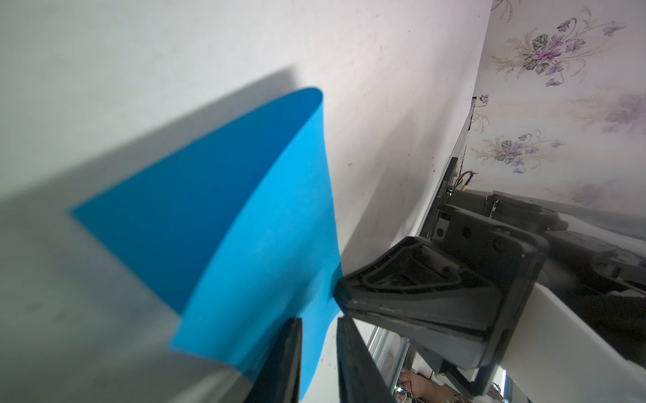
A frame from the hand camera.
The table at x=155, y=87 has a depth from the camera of 38 mm.
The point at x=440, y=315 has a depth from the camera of 120 mm.
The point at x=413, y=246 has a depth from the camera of 164 mm.
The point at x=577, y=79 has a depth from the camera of 485 mm.
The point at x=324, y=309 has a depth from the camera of 120 mm.
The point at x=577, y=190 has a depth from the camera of 614 mm.
